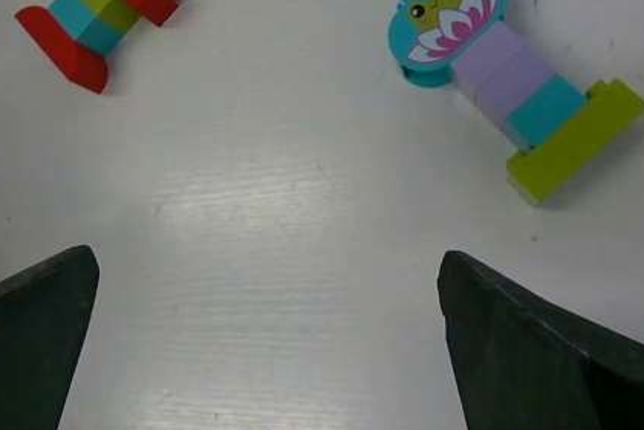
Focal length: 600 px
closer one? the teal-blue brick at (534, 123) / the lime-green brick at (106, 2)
the teal-blue brick
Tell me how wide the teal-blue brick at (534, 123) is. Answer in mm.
19 mm
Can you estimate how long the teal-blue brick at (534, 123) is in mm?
35 mm
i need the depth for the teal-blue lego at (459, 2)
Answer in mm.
291 mm
